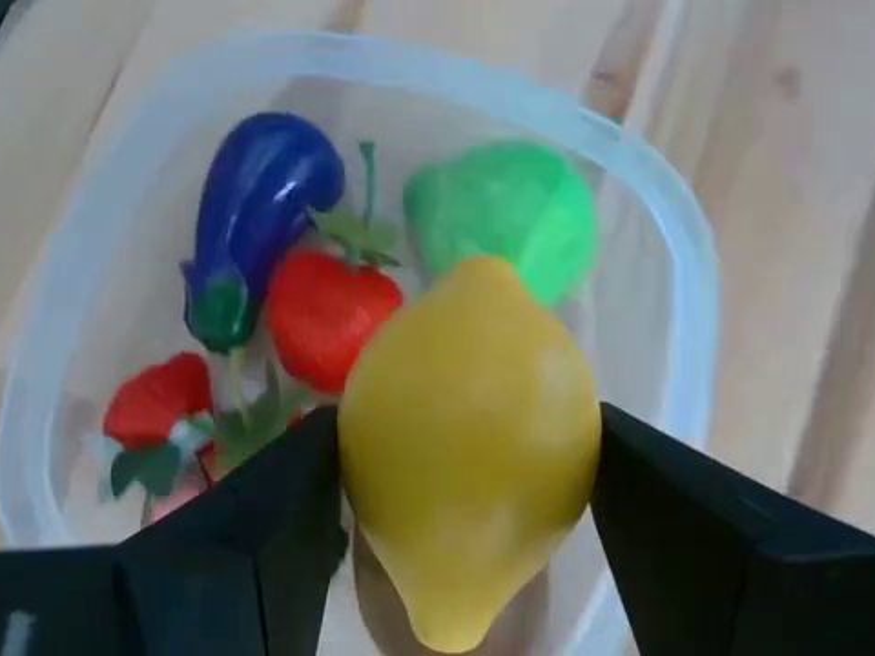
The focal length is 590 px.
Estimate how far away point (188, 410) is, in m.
0.161
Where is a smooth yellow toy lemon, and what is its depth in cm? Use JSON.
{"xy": [469, 438], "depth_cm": 8.2}
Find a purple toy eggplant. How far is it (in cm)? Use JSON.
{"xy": [254, 192], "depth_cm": 16.2}
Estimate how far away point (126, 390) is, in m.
0.159
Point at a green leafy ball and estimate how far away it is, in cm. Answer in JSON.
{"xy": [504, 215], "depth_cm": 15.1}
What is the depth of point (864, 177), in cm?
20.3
